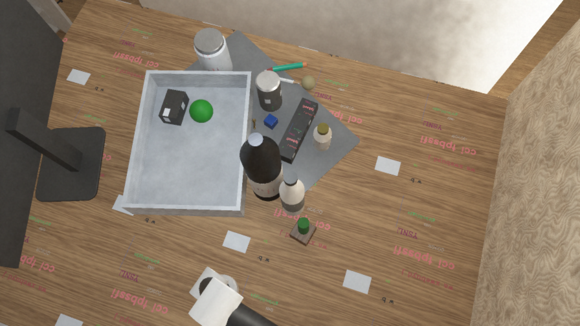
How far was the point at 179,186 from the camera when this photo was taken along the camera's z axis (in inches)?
44.06

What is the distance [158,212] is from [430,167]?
2.402 feet

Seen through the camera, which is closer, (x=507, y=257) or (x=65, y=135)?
(x=507, y=257)

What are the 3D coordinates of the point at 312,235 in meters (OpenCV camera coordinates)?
(0.057, 0.186, 1.053)

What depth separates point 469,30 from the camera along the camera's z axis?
124.3cm

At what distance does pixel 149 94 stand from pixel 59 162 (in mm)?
296

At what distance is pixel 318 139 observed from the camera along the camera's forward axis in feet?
3.541

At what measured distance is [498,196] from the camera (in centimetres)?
104.1

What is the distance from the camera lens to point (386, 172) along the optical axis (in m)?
1.118

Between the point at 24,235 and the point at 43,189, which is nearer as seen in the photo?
the point at 24,235

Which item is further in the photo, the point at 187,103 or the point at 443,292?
the point at 187,103

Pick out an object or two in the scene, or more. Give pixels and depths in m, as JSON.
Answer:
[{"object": "ball", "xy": [308, 82], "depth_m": 1.176}, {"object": "bottle", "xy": [322, 137], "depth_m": 1.071}, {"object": "can", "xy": [268, 90], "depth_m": 1.080}]

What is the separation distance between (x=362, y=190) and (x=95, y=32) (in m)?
0.977

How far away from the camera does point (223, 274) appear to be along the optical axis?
3.307 feet

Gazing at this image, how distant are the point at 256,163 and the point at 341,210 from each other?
326mm

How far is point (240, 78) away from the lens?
1.173m

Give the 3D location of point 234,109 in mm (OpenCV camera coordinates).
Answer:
(-161, -155, 1196)

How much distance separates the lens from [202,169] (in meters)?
1.134
